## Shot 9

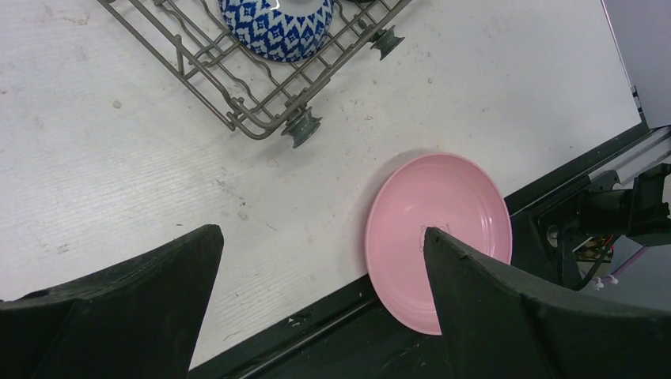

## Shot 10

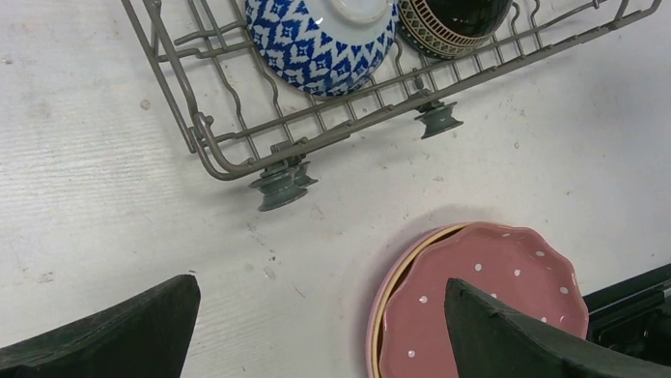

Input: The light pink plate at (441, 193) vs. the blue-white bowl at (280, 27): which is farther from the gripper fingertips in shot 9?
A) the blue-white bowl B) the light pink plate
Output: B
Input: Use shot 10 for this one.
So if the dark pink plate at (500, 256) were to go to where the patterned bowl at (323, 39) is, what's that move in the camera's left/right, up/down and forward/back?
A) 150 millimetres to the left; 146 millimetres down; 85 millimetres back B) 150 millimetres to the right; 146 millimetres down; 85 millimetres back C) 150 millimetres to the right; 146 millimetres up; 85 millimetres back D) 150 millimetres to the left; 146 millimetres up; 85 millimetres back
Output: D
